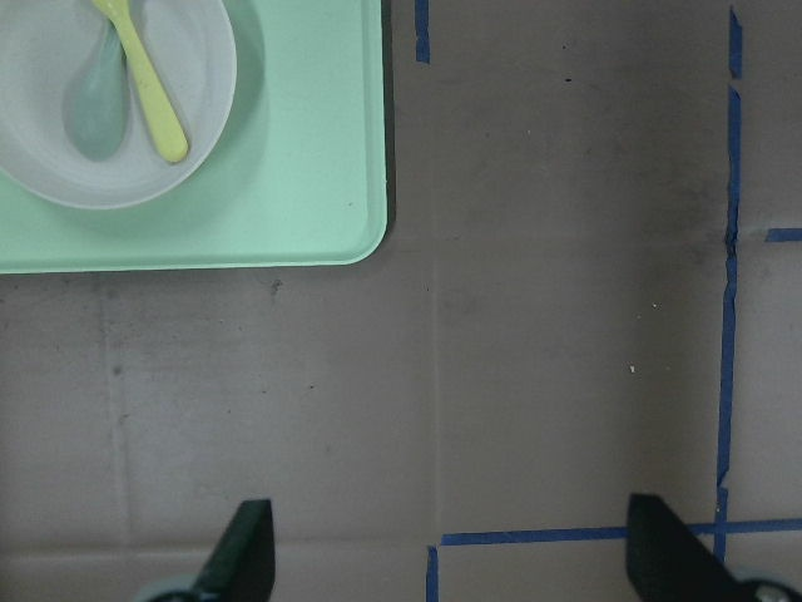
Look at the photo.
Suppose someone pokes the spoon near 95,100 so it slides left in the picture; does it go toward the centre or away from the centre of the frame?
away from the centre

Suppose a fan blew on the plate near 52,38 from the side that faces the centre of the picture. Which way would it get pushed, right or left?
left

